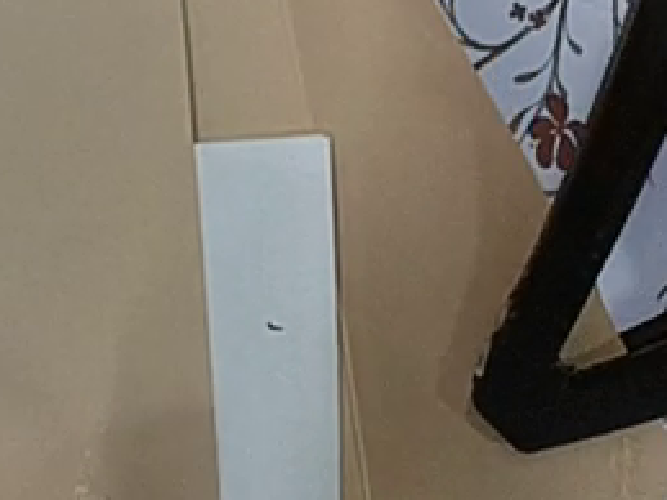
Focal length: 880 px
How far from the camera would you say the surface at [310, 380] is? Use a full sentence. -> The depth at the surface at [310, 380] is 16.7 centimetres.
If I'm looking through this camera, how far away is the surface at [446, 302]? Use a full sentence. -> The distance from the camera to the surface at [446, 302] is 15.7 centimetres.
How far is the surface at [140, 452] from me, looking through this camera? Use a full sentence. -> The range from the camera to the surface at [140, 452] is 16.3 centimetres.
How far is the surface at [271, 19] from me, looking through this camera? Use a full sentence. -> In camera coordinates, the surface at [271, 19] has a depth of 15.7 centimetres.
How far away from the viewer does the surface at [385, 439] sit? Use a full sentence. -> From the viewpoint of this photo, the surface at [385, 439] is 16.5 centimetres away.
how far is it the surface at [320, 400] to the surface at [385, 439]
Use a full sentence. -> Going straight from the surface at [320, 400] to the surface at [385, 439] covers 1.4 centimetres.
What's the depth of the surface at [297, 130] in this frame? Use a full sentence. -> Relative to the camera, the surface at [297, 130] sits at a depth of 15.9 centimetres.
